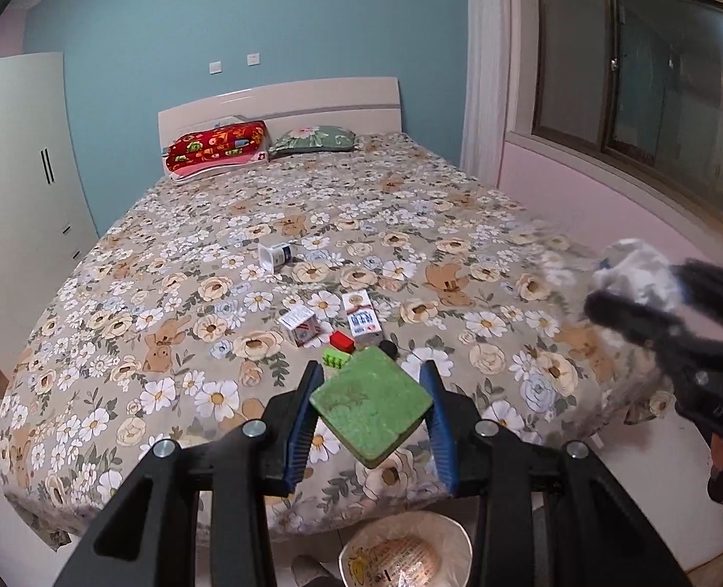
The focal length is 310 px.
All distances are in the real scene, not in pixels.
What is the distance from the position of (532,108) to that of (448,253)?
1.754 m

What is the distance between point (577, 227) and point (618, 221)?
29.7 centimetres

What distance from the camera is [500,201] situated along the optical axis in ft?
3.413

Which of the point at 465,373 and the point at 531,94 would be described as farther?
the point at 531,94

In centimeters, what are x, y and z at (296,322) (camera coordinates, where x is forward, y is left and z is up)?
(51.5, 11.0, -4.8)

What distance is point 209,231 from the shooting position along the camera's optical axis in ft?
3.103

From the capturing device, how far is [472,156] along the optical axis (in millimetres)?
2079

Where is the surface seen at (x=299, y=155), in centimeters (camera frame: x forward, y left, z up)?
(172.4, 38.1, 83.4)

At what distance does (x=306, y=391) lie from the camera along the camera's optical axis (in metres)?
0.098

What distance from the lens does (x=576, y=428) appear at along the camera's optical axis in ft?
1.376

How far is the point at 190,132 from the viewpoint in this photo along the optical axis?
173.6 cm

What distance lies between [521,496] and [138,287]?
0.929 m

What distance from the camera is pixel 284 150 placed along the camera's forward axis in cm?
170.6

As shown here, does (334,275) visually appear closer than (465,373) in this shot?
No

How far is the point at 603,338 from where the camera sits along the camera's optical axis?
1.577 ft

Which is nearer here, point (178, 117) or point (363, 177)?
point (363, 177)

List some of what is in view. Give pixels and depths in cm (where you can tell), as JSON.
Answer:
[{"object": "plastic bag", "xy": [406, 560]}, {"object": "green block", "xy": [337, 359]}, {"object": "flowered bed", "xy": [193, 271], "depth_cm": 73.8}, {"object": "white cup", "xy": [275, 254], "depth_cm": 69.5}, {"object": "green square sponge", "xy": [371, 406], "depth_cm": 9.1}, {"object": "window", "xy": [665, 110]}]

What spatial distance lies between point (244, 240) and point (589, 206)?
163.7 cm
